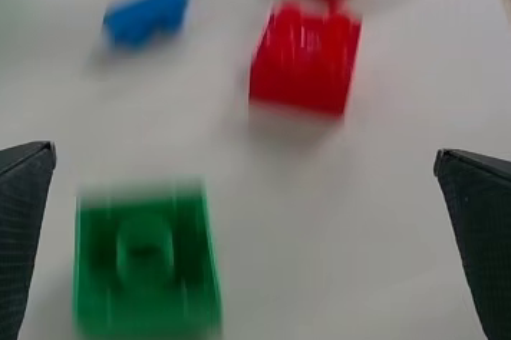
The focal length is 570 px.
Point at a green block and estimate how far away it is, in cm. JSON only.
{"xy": [144, 271], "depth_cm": 13.1}
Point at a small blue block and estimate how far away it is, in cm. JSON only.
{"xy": [154, 12], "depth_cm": 21.0}
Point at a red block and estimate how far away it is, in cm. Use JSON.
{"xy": [303, 59], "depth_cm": 18.1}
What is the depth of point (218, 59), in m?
0.206
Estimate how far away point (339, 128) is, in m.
0.182
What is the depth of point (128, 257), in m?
0.134
